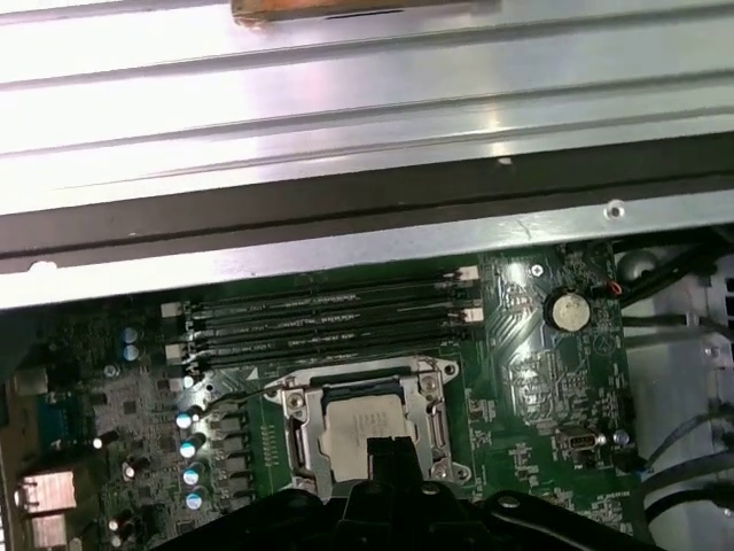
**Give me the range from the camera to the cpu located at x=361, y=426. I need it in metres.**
0.23m

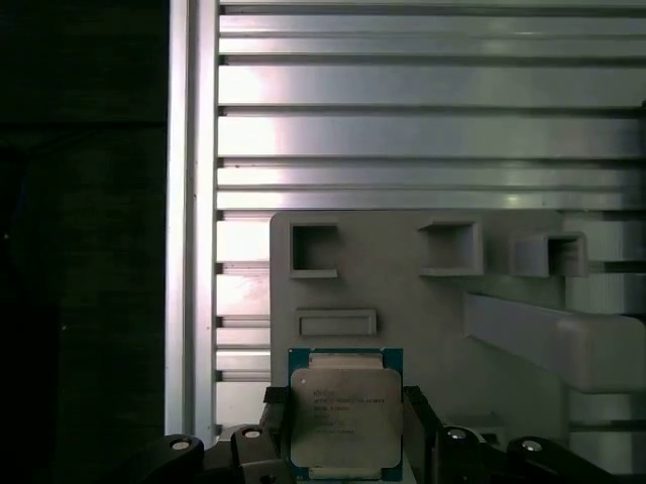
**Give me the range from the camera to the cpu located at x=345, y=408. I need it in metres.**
0.15m

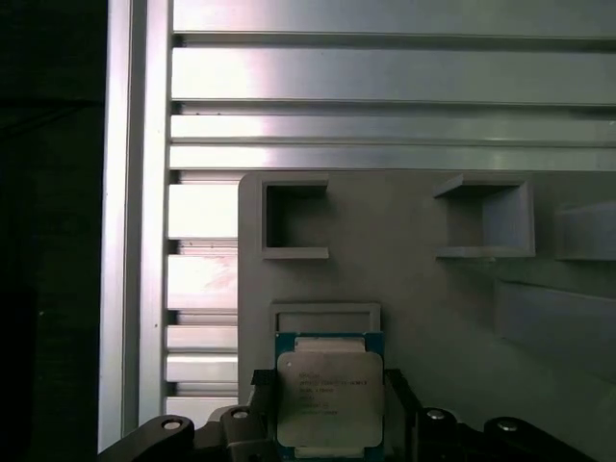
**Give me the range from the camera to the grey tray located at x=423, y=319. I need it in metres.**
0.21m

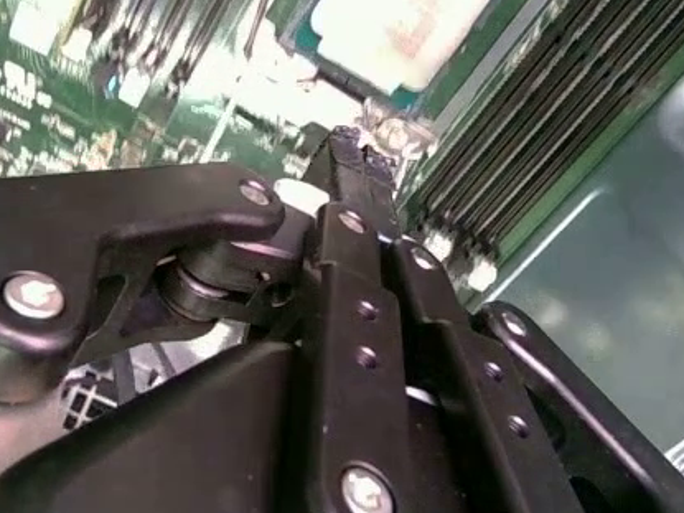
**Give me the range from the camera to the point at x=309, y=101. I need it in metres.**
0.21m

